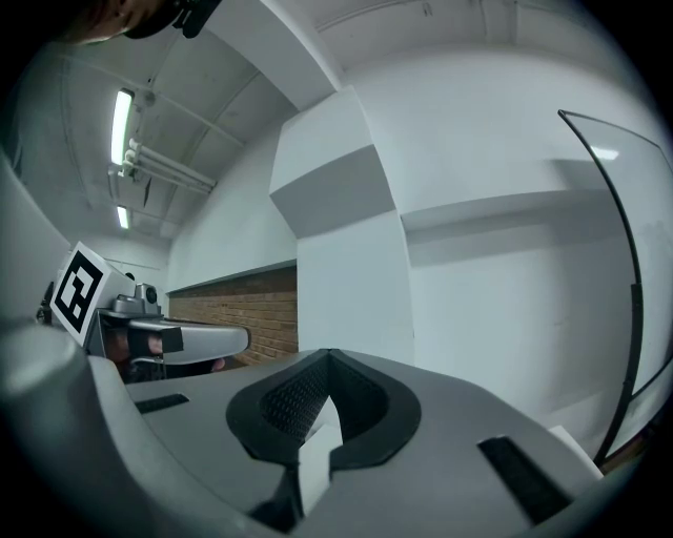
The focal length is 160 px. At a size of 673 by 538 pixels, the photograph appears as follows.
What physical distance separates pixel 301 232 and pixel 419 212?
441 millimetres

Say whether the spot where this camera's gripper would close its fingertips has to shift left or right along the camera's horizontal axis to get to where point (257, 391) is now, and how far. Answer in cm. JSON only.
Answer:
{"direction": "left", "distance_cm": 2.4}

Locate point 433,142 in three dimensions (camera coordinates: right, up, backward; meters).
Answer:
(0.377, 0.484, -0.447)

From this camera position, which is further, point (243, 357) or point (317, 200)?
point (243, 357)

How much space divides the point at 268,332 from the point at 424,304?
88.4cm

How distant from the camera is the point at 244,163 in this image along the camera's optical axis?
50.31 inches

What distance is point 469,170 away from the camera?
377 millimetres

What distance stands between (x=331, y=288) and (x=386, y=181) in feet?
1.239

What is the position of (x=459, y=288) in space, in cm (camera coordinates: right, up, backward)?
(44.9, -6.7, -48.5)

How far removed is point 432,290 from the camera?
0.531m

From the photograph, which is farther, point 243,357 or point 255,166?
point 255,166

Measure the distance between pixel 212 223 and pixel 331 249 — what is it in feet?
5.118

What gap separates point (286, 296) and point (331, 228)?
51.7cm

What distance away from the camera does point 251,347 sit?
0.988 metres

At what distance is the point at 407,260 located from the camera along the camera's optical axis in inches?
17.03

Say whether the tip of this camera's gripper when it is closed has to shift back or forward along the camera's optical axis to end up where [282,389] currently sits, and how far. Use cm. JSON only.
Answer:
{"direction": "back", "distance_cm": 4.6}

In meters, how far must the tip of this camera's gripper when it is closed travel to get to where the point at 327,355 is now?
0.008

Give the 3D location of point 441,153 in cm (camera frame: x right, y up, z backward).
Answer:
(38.2, 41.5, -43.0)

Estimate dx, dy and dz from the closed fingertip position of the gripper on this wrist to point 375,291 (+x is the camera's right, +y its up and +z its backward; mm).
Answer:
(129, -11, -349)

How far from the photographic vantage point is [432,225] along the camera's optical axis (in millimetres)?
547

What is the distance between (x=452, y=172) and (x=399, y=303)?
1.529ft

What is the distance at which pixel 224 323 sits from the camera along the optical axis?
122.0cm

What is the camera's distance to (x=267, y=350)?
0.906m

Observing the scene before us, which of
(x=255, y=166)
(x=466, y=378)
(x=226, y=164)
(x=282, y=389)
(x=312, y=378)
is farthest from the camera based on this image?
(x=226, y=164)

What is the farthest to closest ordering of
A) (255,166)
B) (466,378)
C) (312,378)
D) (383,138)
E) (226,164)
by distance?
(226,164) > (255,166) > (383,138) > (466,378) > (312,378)

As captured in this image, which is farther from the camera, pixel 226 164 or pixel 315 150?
pixel 226 164

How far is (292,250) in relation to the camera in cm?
72.7
